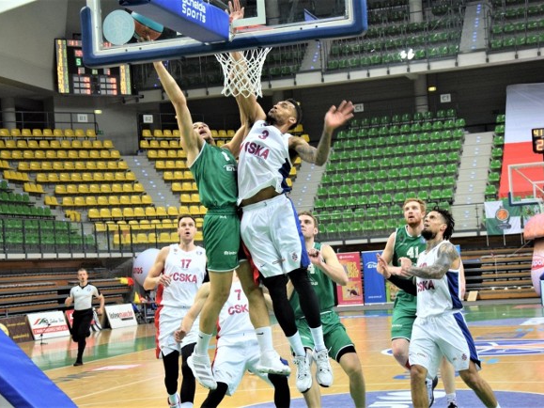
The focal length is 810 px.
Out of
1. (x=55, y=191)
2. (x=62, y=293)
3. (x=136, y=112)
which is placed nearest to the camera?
(x=62, y=293)

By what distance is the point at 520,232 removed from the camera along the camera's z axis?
24.1m

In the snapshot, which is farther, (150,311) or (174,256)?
(150,311)

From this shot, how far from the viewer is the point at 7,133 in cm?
2995

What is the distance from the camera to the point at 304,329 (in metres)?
7.47

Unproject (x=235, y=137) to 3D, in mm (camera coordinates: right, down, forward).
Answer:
(-301, -544, 6699)

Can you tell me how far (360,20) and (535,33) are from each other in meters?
25.8

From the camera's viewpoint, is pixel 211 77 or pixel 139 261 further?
pixel 211 77

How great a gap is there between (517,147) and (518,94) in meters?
3.48

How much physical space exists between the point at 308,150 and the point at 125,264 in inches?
852

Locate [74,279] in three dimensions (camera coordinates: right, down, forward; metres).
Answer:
(-6.02, 2.31, 24.93)

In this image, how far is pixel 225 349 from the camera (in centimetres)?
785

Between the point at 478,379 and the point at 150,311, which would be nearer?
the point at 478,379

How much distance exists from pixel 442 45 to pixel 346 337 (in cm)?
2496

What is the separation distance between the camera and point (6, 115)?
31803 mm

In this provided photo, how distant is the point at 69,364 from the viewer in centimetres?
1553

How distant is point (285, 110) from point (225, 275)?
1.34 m

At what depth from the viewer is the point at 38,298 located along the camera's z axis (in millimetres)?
22697

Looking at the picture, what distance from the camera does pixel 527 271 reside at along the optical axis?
25196 millimetres

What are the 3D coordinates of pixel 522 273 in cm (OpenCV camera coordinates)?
(776, 214, 2512)

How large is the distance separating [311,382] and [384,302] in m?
20.1

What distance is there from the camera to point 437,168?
28937 mm

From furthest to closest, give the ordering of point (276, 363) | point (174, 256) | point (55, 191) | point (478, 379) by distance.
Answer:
point (55, 191) > point (174, 256) > point (478, 379) > point (276, 363)
